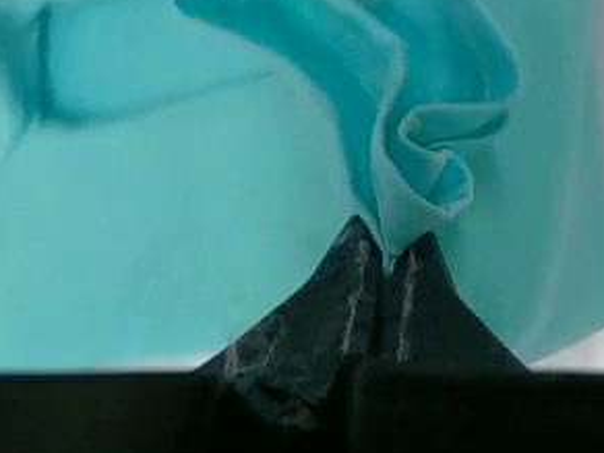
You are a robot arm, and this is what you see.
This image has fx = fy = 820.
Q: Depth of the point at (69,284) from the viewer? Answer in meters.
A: Maybe 0.351 m.
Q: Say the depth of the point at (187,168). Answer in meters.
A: The depth is 0.323 m.
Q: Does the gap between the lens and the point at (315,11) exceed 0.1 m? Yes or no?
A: yes
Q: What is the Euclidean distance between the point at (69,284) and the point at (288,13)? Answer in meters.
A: Somewhere around 0.196 m.
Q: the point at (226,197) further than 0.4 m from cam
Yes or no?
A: no
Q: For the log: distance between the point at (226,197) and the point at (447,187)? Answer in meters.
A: 0.170 m or so.
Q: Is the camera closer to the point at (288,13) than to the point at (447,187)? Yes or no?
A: no
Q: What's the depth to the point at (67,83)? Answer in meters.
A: 0.340 m.
